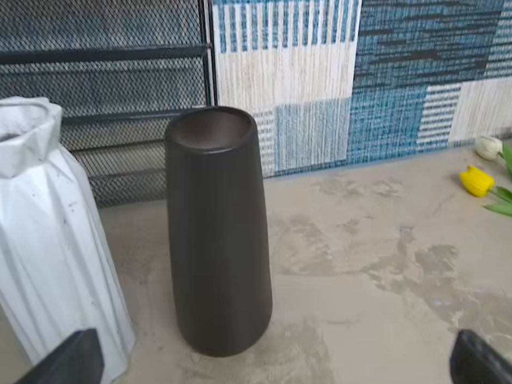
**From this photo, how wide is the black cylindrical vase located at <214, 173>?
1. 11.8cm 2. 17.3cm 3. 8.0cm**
3

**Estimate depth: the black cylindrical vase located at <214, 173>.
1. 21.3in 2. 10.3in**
2

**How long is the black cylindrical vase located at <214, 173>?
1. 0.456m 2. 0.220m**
2

